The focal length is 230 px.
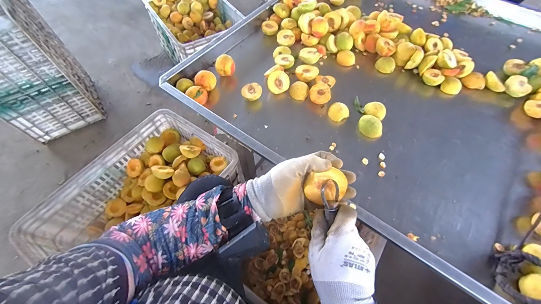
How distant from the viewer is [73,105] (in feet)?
3.15

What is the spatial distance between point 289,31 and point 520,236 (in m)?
0.80

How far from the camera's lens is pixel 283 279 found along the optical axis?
579 millimetres

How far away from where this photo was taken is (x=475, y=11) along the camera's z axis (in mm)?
916

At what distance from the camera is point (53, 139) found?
3.300 ft

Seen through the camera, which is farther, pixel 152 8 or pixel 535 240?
pixel 152 8

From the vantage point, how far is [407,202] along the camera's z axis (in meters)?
0.52

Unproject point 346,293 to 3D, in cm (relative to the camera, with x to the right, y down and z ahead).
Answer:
(9.2, 17.3, 27.9)

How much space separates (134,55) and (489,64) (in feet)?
5.70

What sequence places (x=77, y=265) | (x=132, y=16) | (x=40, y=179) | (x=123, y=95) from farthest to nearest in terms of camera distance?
(x=132, y=16) → (x=123, y=95) → (x=40, y=179) → (x=77, y=265)

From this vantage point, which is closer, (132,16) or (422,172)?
(422,172)

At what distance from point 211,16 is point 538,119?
1.33 metres

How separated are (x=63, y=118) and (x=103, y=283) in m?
1.07

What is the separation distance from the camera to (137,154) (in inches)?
31.18

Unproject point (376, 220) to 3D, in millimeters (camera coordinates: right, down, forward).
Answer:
(207, 134, 445)

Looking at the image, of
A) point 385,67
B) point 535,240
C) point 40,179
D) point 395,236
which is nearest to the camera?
point 395,236

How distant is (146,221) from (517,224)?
0.74m

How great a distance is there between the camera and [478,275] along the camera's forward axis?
18.22 inches

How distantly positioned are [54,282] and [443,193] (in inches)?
26.54

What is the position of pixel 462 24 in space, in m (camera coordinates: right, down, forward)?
(0.729, -0.485, 0.869)

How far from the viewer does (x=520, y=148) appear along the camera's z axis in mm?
608

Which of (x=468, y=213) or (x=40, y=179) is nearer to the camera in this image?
(x=468, y=213)

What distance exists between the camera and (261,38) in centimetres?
81.7
